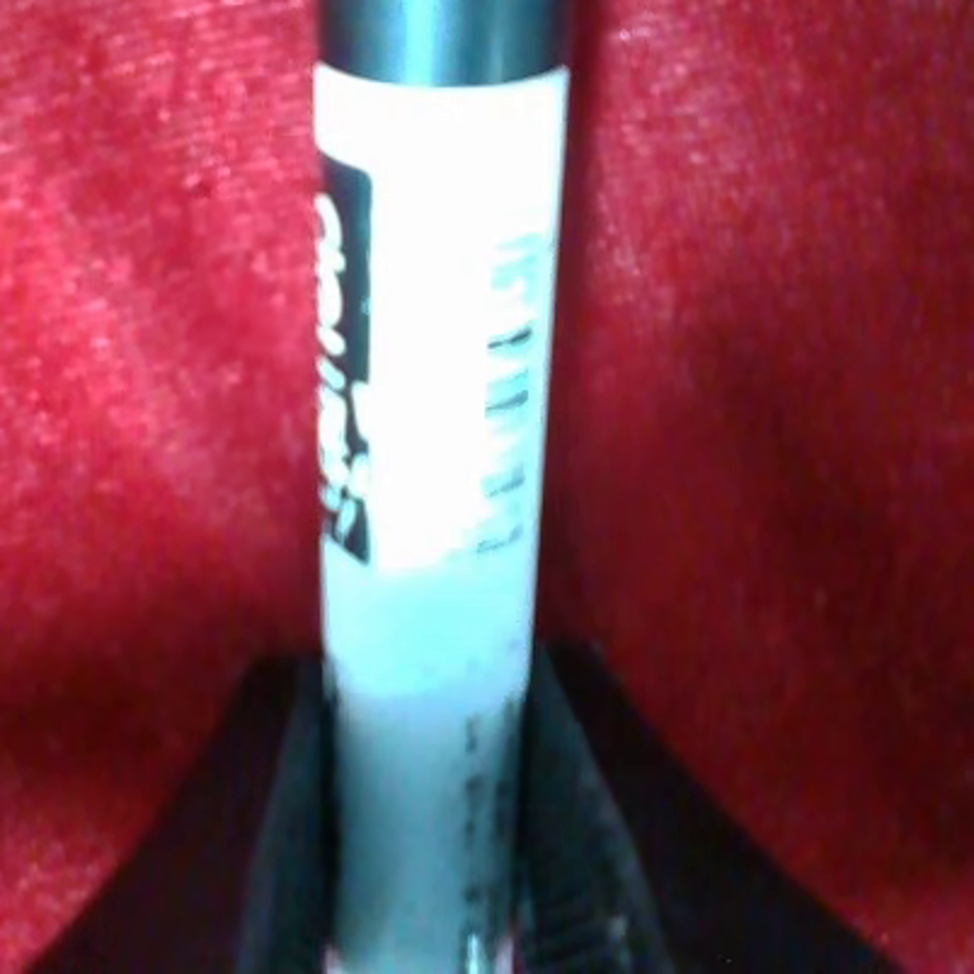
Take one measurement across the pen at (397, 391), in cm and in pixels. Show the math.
True size: about 1.4 cm
Edge pixels: (318, 391), (545, 393)
Size in the image = sqrt((545 - 318)^2 + (393 - 391)^2) = 227 px
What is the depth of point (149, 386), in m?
0.10
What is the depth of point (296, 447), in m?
0.10
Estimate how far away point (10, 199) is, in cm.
9.7
